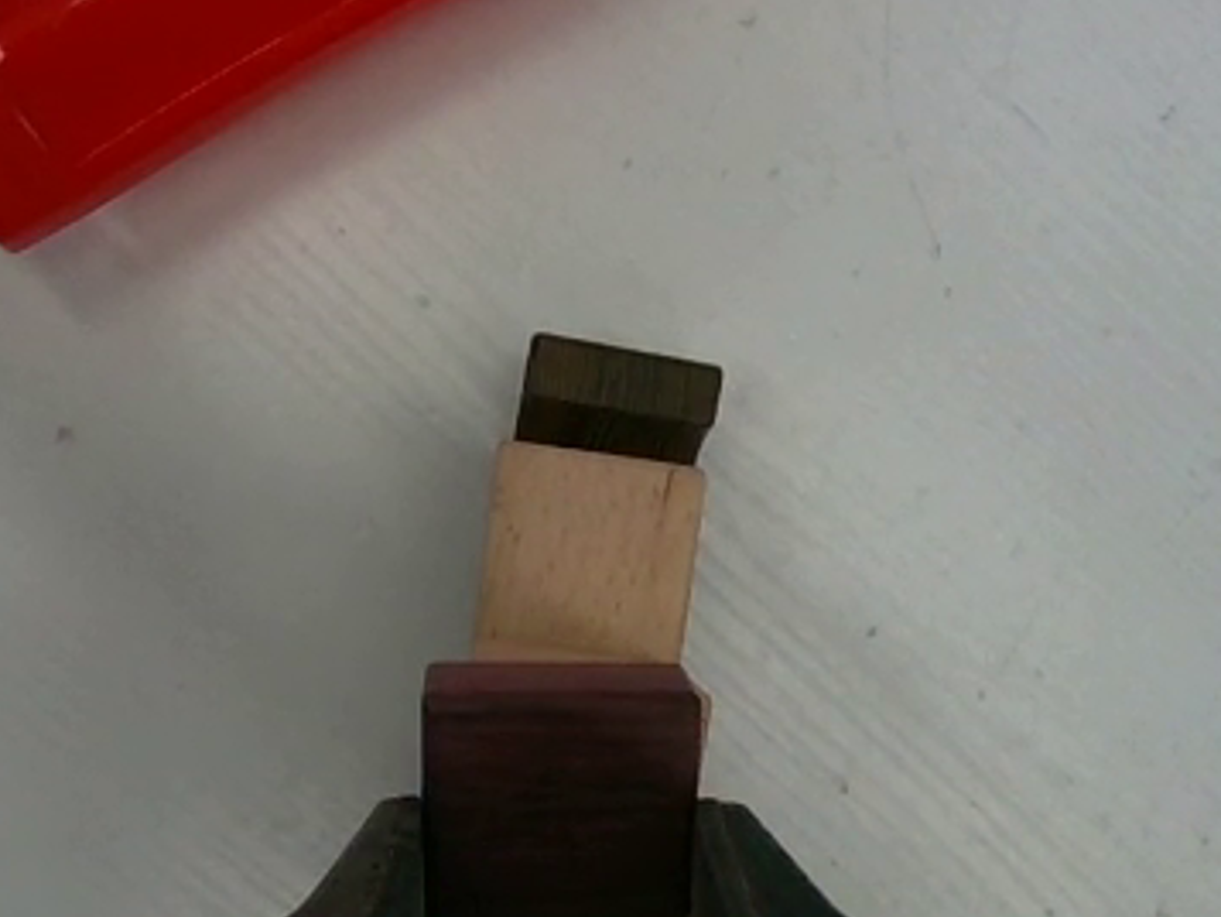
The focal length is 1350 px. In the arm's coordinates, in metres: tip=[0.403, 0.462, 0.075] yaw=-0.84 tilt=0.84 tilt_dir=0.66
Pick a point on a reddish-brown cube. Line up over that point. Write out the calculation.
Reddish-brown cube: at (559, 798)
Where the gripper would land: (572, 795)
Error right in the image: about -0.002 m
Error up in the image: about 0.001 m
Image right, in the arm's axes = (cos(yaw), sin(yaw)) = (cos(-0.84), sin(-0.84)) = (0.667, -0.745)
Image up, in the arm's axes = (-sin(yaw), cos(yaw)) = (0.745, 0.667)
Move = error right * image right + error up * image up = -0.002 * (0.667, -0.745) + 0.001 * (0.745, 0.667) = (-0.001, 0.002) m
Target = tip + move = (0.403, 0.462) + (-0.001, 0.002) = (0.402, 0.464) m
Length of the move = sqrt((-0.001)^2 + 0.002^2) = 0.002 m
Lined up already (within 0.02 m)? 0.002 < 0.02, so yes
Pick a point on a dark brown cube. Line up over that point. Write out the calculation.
Dark brown cube: at (624, 398)
Where the gripper would land: (572, 795)
Error right in the image: about 0.011 m
Error up in the image: about 0.051 m
Image right, in the arm's axes = (cos(yaw), sin(yaw)) = (cos(-0.84), sin(-0.84)) = (0.667, -0.745)
Image up, in the arm's axes = (-sin(yaw), cos(yaw)) = (0.745, 0.667)
Move = error right * image right + error up * image up = 0.011 * (0.667, -0.745) + 0.051 * (0.745, 0.667) = (0.045, 0.026) m
Target = tip + move = (0.403, 0.462) + (0.045, 0.026) = (0.448, 0.488) m
Length of the move = sqrt(0.045^2 + 0.026^2) = 0.052 m
Lined up already (within 0.02 m)? 0.052 >= 0.02, so no
